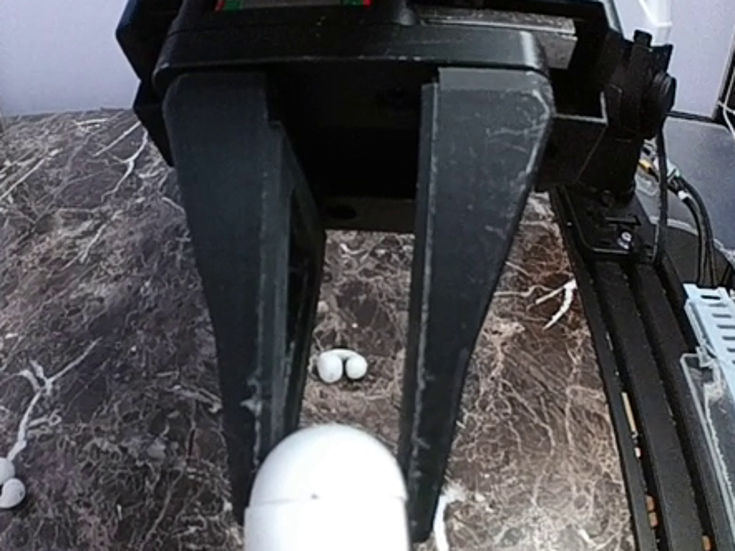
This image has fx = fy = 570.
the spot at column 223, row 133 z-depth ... 89 millimeters
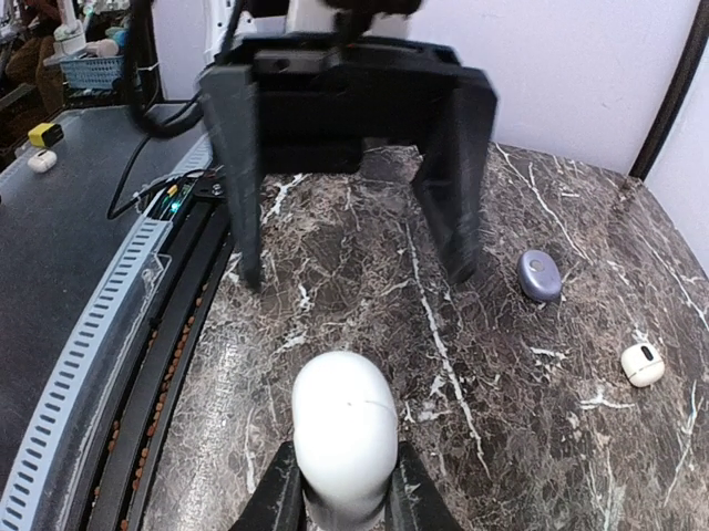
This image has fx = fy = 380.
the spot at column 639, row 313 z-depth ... 357 millimeters
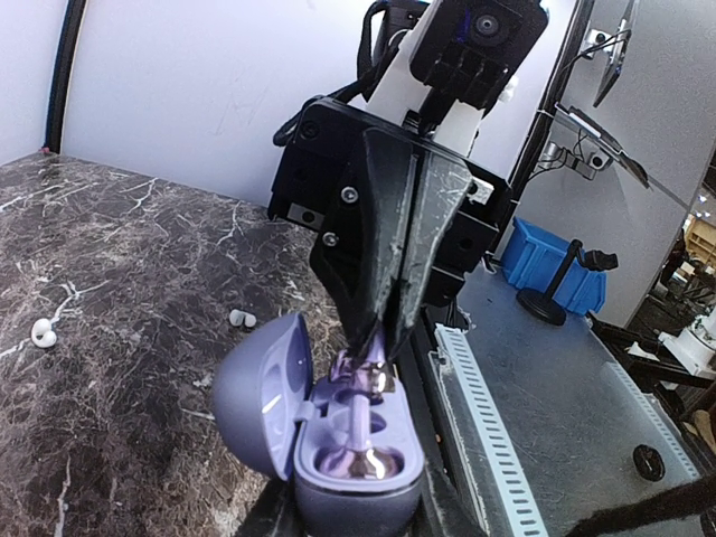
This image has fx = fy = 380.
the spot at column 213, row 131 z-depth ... 697 millimeters
